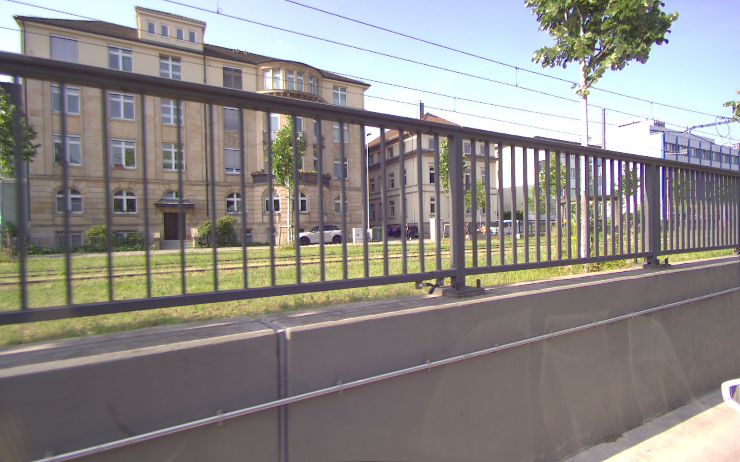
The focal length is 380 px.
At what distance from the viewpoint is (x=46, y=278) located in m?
6.65

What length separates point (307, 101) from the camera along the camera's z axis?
71.5 inches

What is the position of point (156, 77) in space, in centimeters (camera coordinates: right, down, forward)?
(-83, -58, 146)

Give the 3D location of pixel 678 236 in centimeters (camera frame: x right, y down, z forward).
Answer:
(324, 3, 402)

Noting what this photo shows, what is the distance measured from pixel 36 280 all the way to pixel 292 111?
577cm

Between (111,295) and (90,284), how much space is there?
167 cm

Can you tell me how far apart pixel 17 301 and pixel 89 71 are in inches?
160

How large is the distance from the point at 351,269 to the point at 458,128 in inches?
197

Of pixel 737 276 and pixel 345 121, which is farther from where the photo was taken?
pixel 737 276

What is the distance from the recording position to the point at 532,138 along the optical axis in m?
2.64

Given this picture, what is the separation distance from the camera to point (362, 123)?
1986 mm

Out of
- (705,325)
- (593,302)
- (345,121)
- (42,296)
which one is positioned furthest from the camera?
(42,296)

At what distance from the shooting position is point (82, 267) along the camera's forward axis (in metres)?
8.65

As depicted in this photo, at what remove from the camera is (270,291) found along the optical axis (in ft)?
14.4

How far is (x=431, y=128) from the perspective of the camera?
2.25 m

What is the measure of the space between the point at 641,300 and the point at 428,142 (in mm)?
2328

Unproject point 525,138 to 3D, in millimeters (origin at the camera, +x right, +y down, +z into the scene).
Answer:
(1064, -637, 2642)

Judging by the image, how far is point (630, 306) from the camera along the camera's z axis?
9.89 ft

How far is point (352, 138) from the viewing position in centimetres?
198

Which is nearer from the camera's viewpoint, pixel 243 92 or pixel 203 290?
pixel 243 92

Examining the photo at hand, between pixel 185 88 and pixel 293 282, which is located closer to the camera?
pixel 185 88

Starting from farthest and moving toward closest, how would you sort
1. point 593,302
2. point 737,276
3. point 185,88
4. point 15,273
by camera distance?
point 15,273
point 737,276
point 593,302
point 185,88

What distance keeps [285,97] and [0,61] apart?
98cm
